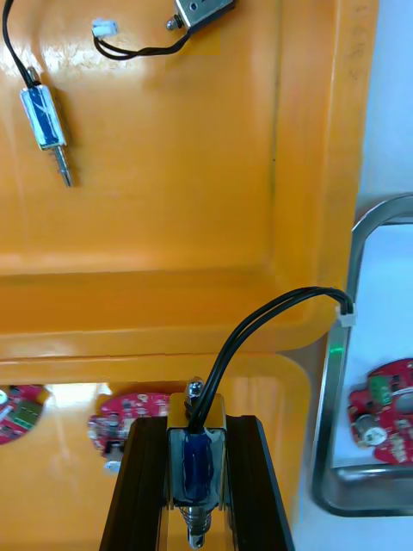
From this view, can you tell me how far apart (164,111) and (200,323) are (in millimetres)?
119

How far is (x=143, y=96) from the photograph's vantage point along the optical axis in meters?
0.186

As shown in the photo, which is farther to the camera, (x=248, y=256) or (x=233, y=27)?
(x=248, y=256)

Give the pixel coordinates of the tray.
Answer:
[340, 379]

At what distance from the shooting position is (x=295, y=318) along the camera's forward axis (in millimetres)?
165

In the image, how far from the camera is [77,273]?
22.0cm

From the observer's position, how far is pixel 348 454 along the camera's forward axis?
279 mm

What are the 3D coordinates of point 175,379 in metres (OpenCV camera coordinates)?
(-0.012, 0.057, 0.172)

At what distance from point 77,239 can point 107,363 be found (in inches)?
3.34

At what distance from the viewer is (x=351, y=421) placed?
261 mm

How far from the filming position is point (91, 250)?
0.216m

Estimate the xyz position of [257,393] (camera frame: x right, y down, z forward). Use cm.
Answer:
(4.4, 9.4, 25.2)

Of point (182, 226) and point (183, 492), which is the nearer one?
point (183, 492)

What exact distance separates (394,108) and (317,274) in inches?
4.62

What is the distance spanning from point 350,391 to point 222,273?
0.144m

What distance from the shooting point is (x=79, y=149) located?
19.5cm

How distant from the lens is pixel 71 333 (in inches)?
6.42

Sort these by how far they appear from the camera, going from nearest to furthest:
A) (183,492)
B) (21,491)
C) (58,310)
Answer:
1. (183,492)
2. (58,310)
3. (21,491)
